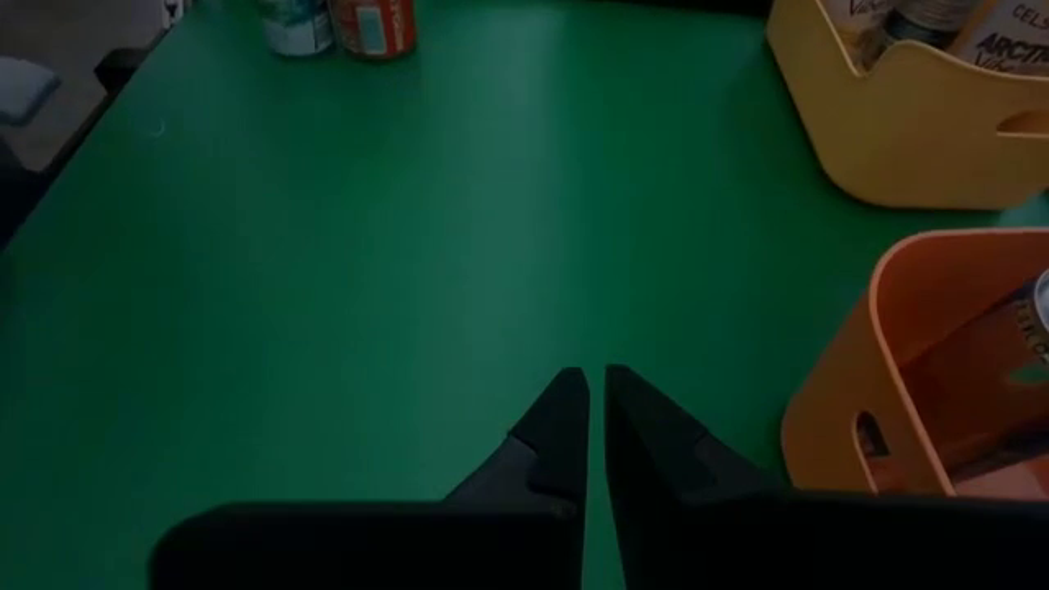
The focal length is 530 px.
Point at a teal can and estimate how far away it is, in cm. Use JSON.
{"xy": [304, 30], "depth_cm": 41.5}
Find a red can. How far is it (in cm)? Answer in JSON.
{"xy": [363, 35], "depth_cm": 42.2}
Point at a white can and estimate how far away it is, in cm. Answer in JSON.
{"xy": [1003, 40], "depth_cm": 34.6}
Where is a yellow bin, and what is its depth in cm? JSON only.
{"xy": [926, 128], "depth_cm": 31.6}
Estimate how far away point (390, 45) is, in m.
0.432
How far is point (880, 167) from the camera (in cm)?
35.0
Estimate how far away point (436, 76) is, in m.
0.436
